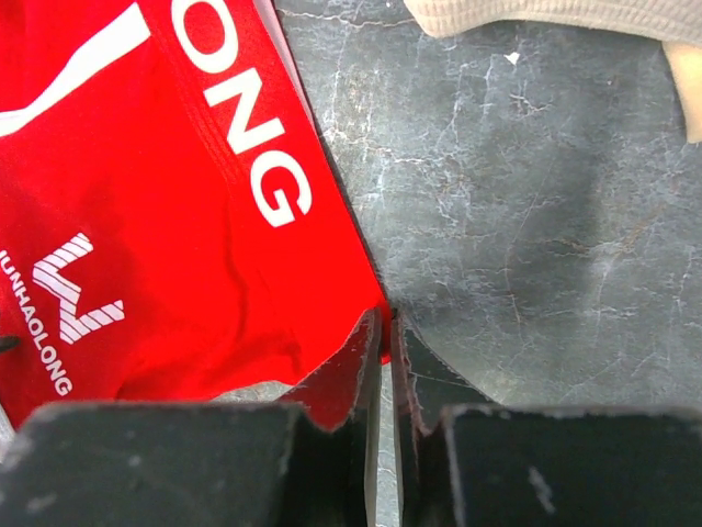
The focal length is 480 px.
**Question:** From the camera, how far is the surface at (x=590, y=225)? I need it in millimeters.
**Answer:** Roughly 125 mm.

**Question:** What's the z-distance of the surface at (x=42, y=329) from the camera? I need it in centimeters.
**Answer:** The depth is 19 cm.

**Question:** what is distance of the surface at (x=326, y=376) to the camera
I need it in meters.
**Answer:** It's roughly 0.09 m from the lens.

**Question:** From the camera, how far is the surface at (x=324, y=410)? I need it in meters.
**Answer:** 0.07 m or so.

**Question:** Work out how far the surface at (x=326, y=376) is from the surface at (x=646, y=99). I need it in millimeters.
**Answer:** Straight line: 103 mm.

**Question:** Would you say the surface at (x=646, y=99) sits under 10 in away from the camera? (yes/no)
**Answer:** Yes

